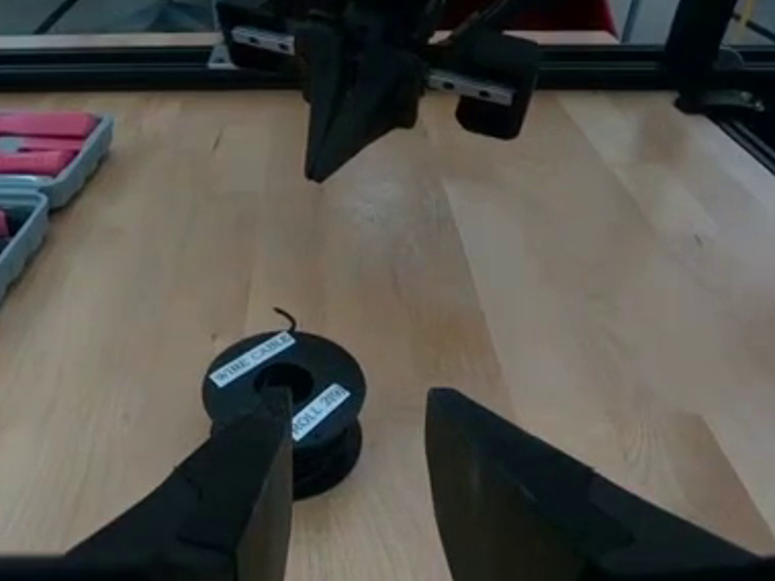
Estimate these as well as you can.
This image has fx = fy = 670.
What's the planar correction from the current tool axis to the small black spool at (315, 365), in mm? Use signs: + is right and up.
(-3, -68)

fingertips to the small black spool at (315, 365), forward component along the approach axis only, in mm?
163

